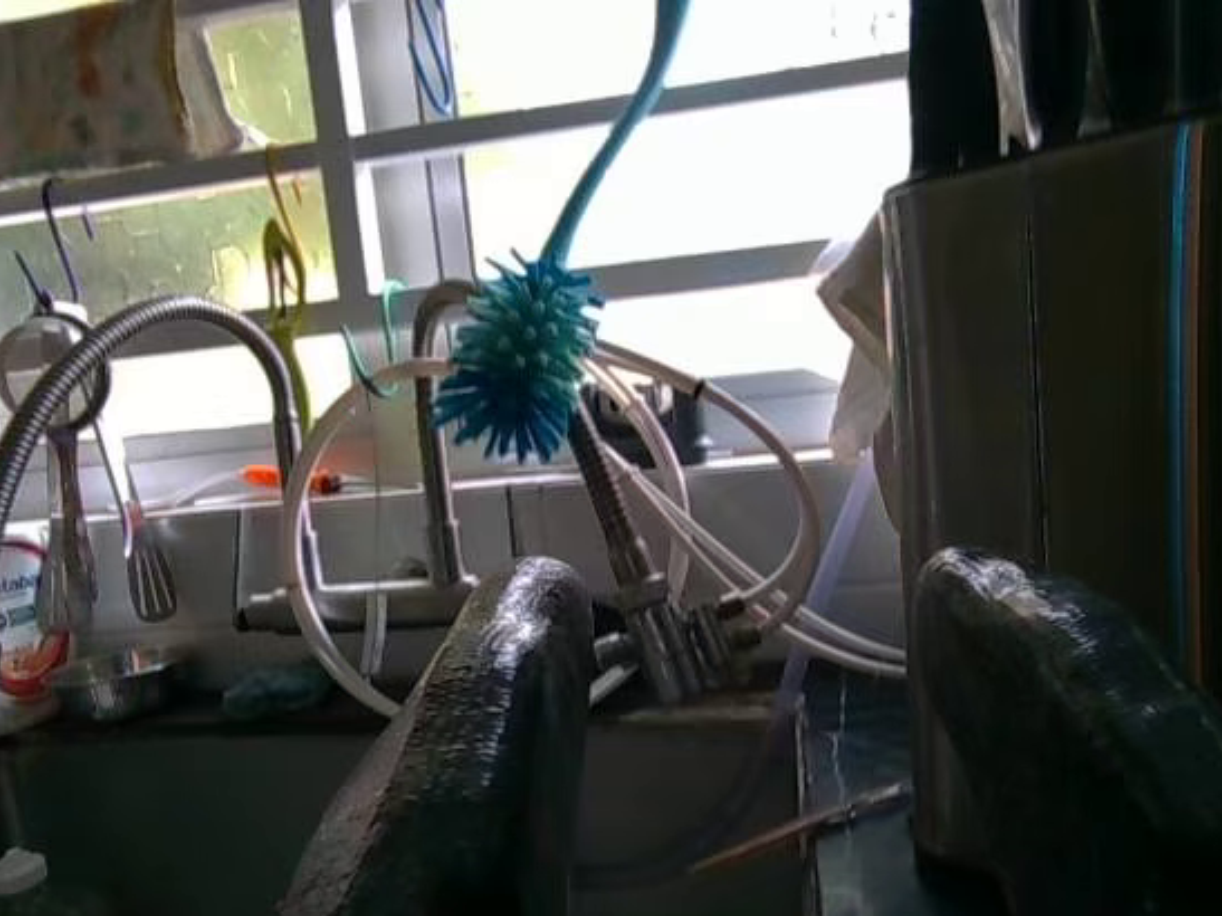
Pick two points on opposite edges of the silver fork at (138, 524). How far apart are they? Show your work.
True size ≈ 13.2 cm
Endpoints: (120, 437), (159, 620)
Size in pixels = √((159 − 120)² + (620 − 437)²) = 187 px
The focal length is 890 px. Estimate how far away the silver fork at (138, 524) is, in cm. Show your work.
Depth = focal length × true size / size in pixels = 890 × 13.2 / 187 = 62.8 cm
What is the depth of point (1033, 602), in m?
0.081
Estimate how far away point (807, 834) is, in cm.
35.7
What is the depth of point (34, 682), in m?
0.594
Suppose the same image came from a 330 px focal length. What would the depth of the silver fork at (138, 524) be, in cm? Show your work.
Depth = focal length × true size / size in pixels = 330 × 13.2 / 187 = 23.3 cm
